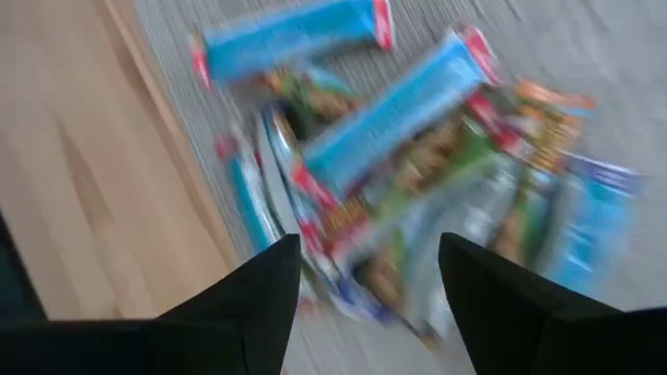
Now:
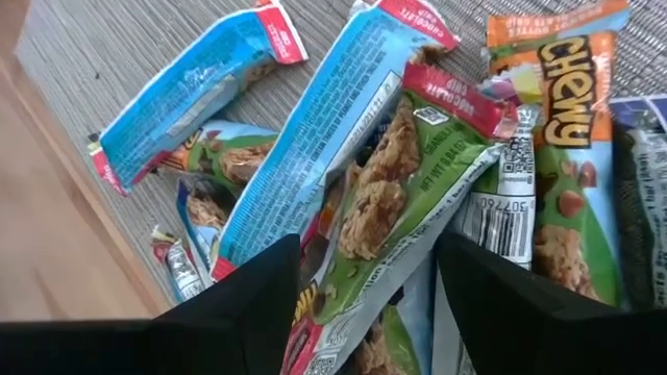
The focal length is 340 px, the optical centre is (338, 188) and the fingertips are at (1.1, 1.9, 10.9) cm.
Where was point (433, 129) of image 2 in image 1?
[473, 135]
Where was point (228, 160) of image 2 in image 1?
[318, 100]
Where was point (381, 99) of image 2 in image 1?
[446, 104]
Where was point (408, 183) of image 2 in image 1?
[451, 160]
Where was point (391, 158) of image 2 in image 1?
[446, 144]
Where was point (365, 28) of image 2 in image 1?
[452, 54]
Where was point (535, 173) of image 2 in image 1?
[515, 176]
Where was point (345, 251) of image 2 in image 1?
[401, 187]
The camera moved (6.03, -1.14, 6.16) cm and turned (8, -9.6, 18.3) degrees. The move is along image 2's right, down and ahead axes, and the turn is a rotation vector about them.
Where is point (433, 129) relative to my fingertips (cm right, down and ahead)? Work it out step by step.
Match in image 1: (473, 135)
Lens distortion: small
With the camera's turn undone = (473, 135) rotated by (-8, 9.6, -18.3) degrees = (521, 129)
Shift in x = 521 − 433 = 88 px
Pixels from centre = 521 − 338 = 183 px
Depth = (focal length × move right − pixels from centre × move ahead) / shift = (340 × 6.03 − 183 × 6.16) / 88 = (2050.2 − 1127.28) / 88 = 922.92 / 88 = 10.5 cm
Right of the camera = (x − centre x) × depth / focal length = (433 − 338) × 10.5 / 340 = 2.9 cm
Down from the camera = (y − centre y) × depth / focal length = (129 − 188) × 10.5 / 340 = -1.8 cm
Offset = (right, down, depth) − fingertips = (2.9, -1.8, 10.5) − (1.1, 1.9, 10.9) = (1.8, -3.7, -0.4) cm
Is that point where the fingertips would close? no
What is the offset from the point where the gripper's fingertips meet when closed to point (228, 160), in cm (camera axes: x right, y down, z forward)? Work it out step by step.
Match in image 1: (318, 100)
Lens distortion: small
With the camera's turn undone = (318, 100) rotated by (-8, 9.6, -18.3) degrees = (355, 150)
Shift in x = 355 − 228 = 127 px
Pixels from centre = 355 − 338 = 17 px
Depth = (focal length × move right − pixels from centre × move ahead) / shift = (340 × 6.03 − 17 × 6.16) / 127 = (2050.2 − 104.72) / 127 = 1945.48 / 127 = 15.3 cm
Right of the camera = (x − centre x) × depth / focal length = (228 − 338) × 15.3 / 340 = -5.0 cm
Down from the camera = (y − centre y) × depth / focal length = (160 − 188) × 15.3 / 340 = -1.3 cm
Offset = (right, down, depth) − fingertips = (-5.0, -1.3, 15.3) − (1.1, 1.9, 10.9) = (-6.1, -3.2, 4.4) cm
Is that point where the fingertips would close? no
